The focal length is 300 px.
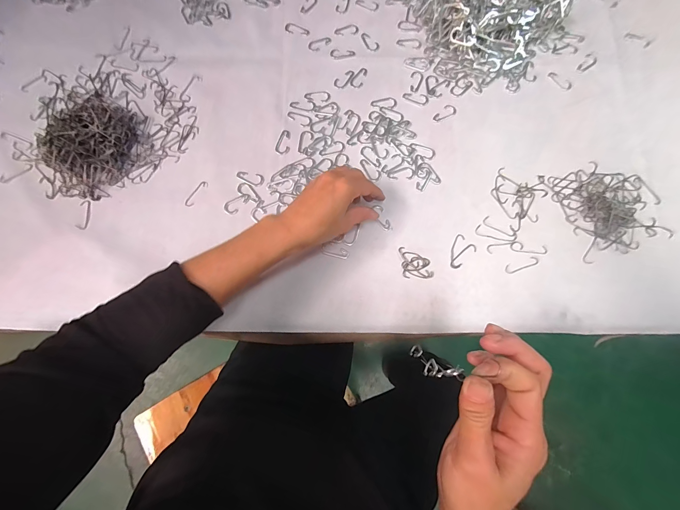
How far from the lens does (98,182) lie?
40.0 centimetres

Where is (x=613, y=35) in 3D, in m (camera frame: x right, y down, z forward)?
(0.408, -0.327, 0.454)

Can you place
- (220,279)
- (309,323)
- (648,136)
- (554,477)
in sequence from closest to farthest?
1. (220,279)
2. (309,323)
3. (648,136)
4. (554,477)

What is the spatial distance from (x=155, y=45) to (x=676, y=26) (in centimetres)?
77.8

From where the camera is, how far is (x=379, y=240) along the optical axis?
38.9cm

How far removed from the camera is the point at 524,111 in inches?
16.83

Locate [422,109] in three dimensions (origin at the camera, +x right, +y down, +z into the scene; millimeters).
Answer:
(117, -207, 432)

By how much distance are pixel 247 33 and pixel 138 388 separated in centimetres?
49.4

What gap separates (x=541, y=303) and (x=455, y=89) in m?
0.316

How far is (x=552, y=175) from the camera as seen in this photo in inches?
16.01

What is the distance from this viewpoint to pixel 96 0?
467mm

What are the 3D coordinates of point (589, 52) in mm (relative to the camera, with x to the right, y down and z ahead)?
(367, -299, 448)

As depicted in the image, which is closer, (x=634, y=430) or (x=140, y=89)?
(x=140, y=89)

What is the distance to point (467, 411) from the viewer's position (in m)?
0.193

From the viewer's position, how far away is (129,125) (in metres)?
0.410

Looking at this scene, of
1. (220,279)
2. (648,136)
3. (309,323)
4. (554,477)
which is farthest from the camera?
(554,477)

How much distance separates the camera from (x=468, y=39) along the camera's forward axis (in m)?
0.429

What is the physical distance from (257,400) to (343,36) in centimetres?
52.5

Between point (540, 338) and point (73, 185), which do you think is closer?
point (73, 185)

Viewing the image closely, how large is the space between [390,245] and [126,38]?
0.495 m

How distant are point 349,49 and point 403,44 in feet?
0.266

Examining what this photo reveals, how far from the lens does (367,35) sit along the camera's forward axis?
0.462 metres
